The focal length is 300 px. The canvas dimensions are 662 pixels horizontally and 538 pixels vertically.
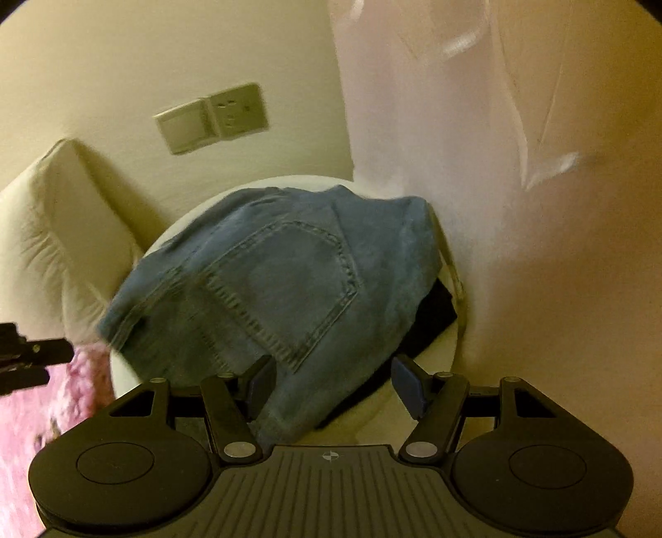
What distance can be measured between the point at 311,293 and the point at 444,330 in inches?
6.23

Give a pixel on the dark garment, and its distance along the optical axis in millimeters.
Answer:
(435,319), 332 millimeters

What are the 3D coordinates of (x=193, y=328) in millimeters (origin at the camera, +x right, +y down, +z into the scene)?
(-128, 40, 274)

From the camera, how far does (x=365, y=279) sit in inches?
12.45

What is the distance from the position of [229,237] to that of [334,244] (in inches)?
4.35

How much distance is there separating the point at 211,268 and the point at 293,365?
12.3cm

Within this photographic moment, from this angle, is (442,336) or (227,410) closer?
(227,410)

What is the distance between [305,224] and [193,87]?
306 millimetres

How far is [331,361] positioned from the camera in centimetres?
28.8

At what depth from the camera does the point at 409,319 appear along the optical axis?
31.8 centimetres

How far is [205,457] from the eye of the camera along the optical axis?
0.175 ft

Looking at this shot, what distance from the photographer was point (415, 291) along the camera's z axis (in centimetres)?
31.7

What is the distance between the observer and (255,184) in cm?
52.3

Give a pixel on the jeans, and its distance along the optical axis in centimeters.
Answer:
[281, 282], 30.3 centimeters

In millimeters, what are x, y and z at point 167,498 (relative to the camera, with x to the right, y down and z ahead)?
(-28, 37, 40)

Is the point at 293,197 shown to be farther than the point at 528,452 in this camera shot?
Yes

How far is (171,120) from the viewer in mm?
408

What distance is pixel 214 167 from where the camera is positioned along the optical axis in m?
0.502

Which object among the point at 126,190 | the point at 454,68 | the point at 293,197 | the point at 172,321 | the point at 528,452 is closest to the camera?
the point at 528,452
